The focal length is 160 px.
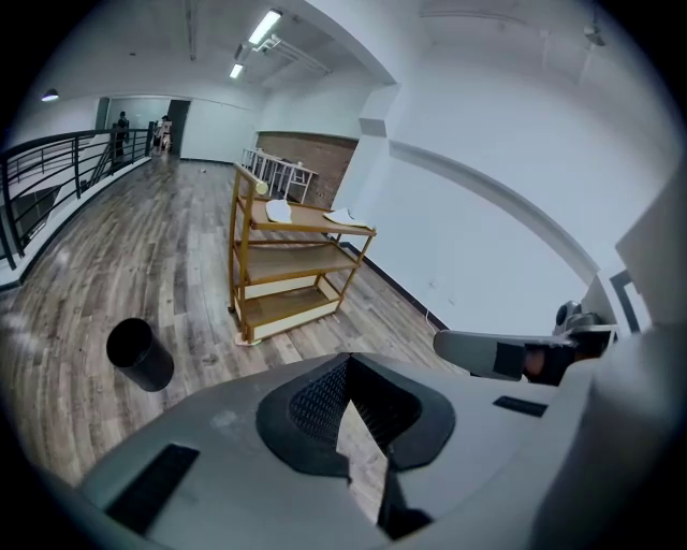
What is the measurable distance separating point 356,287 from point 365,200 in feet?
3.585

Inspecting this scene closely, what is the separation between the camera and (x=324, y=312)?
105.0 centimetres

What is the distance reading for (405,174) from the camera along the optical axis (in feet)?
5.257

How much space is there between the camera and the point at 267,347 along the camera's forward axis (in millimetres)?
796

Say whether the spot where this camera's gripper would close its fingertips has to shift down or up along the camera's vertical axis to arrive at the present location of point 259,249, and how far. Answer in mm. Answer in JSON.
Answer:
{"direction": "up", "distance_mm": 174}

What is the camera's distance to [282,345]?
84.4 centimetres

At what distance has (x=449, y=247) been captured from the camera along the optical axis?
144.0cm

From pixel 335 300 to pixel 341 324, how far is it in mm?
222

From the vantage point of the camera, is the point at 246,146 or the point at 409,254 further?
the point at 246,146

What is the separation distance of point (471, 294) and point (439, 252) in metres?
0.522

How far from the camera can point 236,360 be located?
0.662 m

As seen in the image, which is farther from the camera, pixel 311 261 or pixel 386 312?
pixel 386 312

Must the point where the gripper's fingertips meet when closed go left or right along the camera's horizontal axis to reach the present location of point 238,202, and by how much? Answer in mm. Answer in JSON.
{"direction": "left", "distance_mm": 420}

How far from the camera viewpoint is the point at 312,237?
213.2 centimetres

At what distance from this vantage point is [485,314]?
126.5 cm

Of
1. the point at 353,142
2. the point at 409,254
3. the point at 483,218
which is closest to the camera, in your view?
the point at 483,218

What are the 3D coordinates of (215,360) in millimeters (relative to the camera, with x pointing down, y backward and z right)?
(414, -607, -639)

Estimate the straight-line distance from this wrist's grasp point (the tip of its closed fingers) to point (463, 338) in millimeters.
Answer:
86

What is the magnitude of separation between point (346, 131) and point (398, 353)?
9.218 feet

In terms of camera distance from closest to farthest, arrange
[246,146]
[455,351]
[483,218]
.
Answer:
1. [455,351]
2. [483,218]
3. [246,146]

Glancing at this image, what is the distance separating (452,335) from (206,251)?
64.49 inches

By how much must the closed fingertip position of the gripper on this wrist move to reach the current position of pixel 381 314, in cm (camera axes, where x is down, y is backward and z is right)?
(29.8, -131.1, 30.0)

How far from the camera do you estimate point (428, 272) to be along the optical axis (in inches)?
63.39

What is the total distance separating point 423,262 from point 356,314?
0.921 metres

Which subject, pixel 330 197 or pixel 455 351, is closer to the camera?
pixel 455 351

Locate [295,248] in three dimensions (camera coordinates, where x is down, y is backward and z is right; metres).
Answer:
(-0.146, -0.867, -0.283)

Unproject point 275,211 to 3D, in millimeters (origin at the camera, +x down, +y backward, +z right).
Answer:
(-247, -574, -277)
